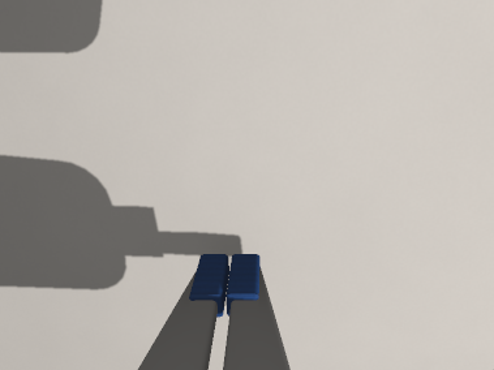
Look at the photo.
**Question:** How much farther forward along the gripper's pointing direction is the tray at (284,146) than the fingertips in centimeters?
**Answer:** 1.0 centimeters

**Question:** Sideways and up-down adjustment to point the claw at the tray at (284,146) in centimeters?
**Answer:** right 1.5 centimeters, up 3.0 centimeters

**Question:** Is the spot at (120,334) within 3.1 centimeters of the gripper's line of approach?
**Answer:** no

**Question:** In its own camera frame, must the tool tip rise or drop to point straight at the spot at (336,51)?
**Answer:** up

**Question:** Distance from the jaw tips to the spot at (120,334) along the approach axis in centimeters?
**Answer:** 0.6 centimeters

